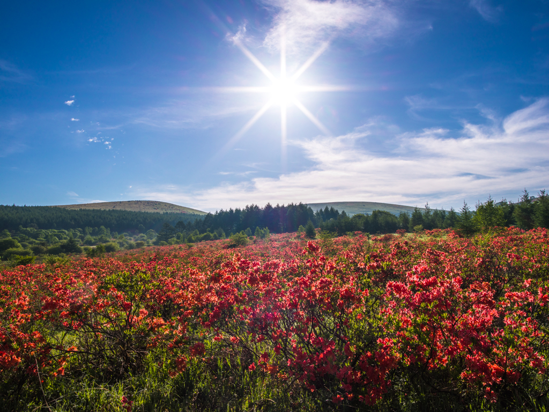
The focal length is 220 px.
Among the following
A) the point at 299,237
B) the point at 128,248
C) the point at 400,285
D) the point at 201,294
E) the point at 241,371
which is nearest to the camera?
the point at 400,285

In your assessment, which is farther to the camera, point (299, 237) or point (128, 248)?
point (128, 248)

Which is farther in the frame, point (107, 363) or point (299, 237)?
point (299, 237)

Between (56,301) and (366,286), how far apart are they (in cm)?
530

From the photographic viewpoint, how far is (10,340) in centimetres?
310

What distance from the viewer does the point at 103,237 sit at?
64.2 metres

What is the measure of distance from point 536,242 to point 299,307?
959 centimetres

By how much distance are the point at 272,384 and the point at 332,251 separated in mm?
10721

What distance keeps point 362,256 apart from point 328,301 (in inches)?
146

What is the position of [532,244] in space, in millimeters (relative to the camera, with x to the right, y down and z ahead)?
(8488, 1263, 7344)

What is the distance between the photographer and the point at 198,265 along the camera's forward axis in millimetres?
9406

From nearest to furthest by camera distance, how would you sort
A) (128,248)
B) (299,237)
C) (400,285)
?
(400,285)
(299,237)
(128,248)

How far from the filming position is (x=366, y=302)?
3.80m

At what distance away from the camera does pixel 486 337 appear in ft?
8.30

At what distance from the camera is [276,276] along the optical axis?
399 cm

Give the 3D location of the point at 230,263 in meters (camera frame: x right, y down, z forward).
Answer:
(-0.77, 1.00, 3.87)

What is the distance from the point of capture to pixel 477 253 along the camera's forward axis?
6977 millimetres

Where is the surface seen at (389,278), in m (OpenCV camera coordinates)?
(2.46, 1.54, 4.77)

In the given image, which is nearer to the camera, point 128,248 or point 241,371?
point 241,371

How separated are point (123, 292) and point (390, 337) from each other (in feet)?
14.0

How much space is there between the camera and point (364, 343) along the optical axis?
2.96 meters

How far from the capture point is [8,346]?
116 inches

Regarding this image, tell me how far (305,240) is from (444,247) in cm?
1290
